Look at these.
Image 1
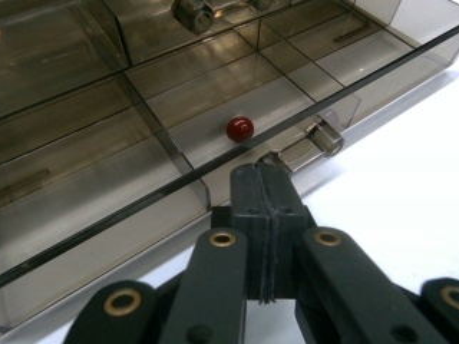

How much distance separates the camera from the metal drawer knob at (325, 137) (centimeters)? approx. 10.5 cm
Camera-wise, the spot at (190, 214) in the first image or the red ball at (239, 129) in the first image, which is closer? the spot at (190, 214) in the first image
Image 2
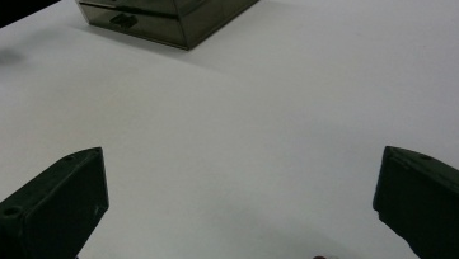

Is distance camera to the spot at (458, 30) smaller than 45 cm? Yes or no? yes
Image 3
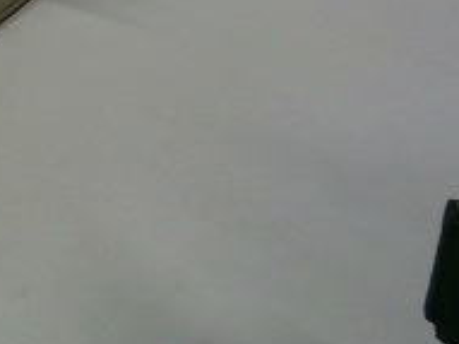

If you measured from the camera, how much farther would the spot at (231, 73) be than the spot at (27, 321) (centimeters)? approx. 7.1 cm
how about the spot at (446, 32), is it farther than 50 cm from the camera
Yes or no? no
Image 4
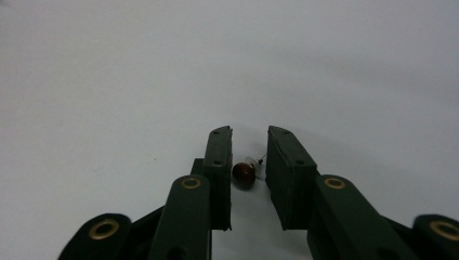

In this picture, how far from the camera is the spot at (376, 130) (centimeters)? approx. 11.7 cm
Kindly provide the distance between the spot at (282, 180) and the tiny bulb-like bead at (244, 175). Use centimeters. approx. 2.8 cm
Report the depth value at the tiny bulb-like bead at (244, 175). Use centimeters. approx. 10.2 cm
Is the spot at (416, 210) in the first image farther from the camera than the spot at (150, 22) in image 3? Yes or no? no
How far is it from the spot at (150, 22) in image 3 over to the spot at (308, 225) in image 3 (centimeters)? approx. 12.9 cm
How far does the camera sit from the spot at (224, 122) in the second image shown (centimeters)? approx. 20.3 cm
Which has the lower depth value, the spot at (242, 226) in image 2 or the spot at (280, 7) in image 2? the spot at (242, 226) in image 2
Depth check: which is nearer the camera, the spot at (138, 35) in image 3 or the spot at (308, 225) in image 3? the spot at (308, 225) in image 3
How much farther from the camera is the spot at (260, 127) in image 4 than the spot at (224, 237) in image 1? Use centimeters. 5.5 cm
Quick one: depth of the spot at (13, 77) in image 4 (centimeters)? approx. 15.0 cm
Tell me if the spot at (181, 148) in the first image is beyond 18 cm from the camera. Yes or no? no
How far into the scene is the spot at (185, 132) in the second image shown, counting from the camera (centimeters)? approx. 20.3 cm
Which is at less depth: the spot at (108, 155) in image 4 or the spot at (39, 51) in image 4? the spot at (108, 155) in image 4
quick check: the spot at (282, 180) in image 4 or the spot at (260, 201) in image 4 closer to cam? the spot at (282, 180) in image 4
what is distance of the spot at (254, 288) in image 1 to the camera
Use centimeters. approx. 7.5 cm
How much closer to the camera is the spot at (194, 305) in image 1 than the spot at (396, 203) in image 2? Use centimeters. 3.4 cm
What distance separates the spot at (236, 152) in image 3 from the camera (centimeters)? approx. 18.2 cm
